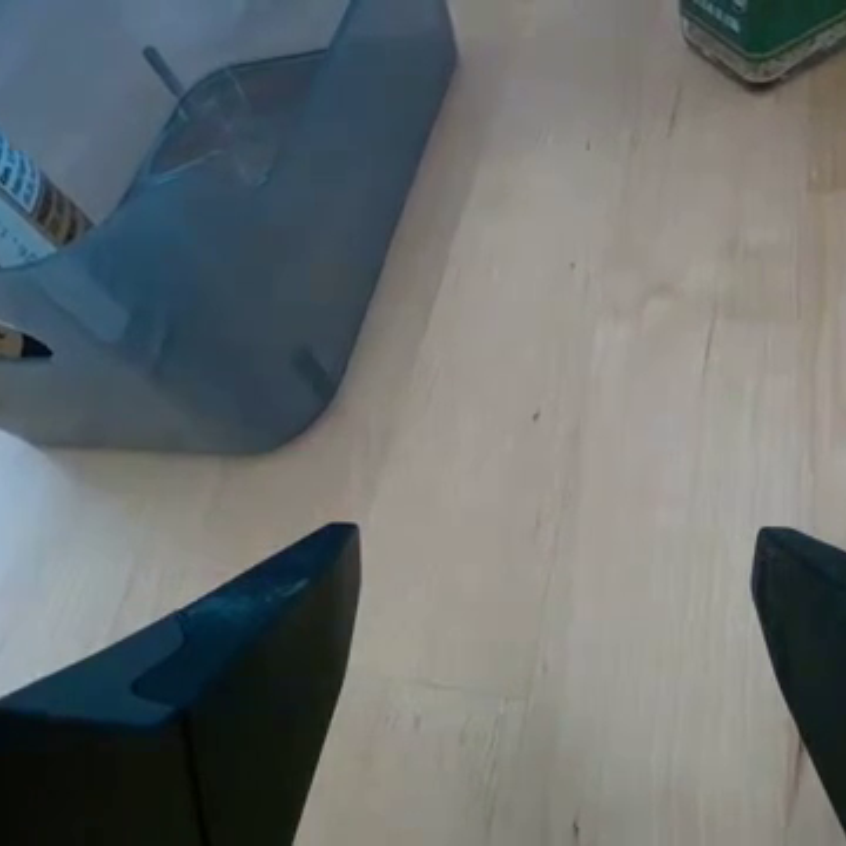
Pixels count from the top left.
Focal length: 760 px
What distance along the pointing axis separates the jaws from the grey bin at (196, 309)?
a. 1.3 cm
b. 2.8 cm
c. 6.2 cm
c.
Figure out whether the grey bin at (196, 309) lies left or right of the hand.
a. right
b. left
b.
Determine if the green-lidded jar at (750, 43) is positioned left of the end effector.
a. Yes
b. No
b.
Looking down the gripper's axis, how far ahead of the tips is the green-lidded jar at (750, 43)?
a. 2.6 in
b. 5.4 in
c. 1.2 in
b.
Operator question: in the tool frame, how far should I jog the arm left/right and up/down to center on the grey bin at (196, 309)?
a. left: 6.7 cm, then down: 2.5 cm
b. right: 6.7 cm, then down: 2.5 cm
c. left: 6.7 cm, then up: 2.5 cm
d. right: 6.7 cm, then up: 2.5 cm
c.
